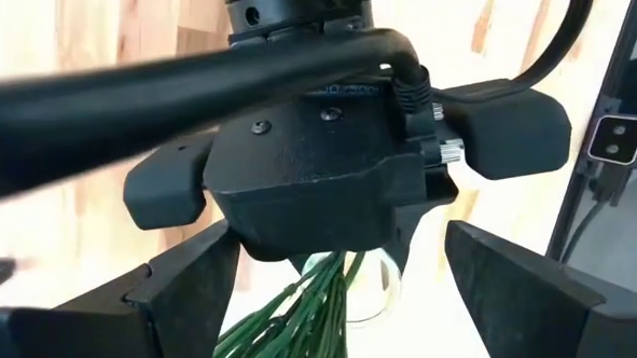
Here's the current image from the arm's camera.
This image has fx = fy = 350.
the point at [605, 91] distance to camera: 35.3 centimeters
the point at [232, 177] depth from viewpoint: 9.0 centimeters
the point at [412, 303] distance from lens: 37.9 centimeters
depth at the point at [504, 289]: 8.3 centimeters
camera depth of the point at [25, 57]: 26.4 centimeters
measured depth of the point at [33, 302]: 30.8 centimeters
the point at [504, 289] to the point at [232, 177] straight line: 7.3 centimeters
